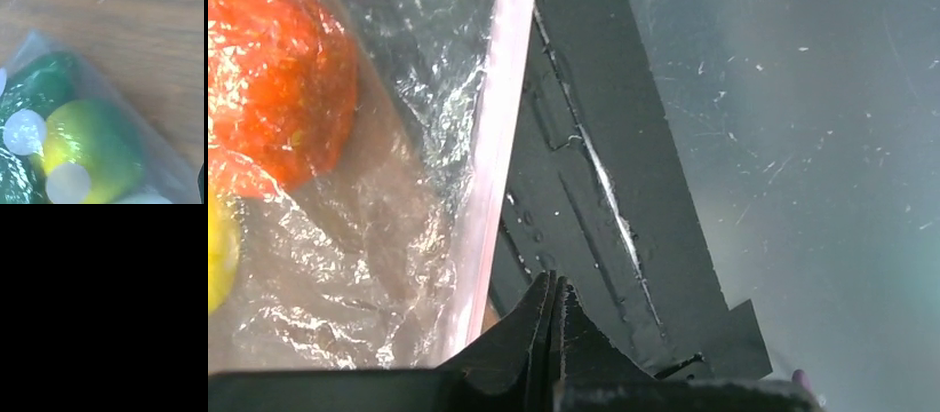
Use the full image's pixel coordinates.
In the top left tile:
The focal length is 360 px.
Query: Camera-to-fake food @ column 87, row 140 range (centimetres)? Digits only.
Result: 20.9
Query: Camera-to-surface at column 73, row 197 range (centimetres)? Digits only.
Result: 20.2
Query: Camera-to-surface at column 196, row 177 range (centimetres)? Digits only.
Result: 27.7
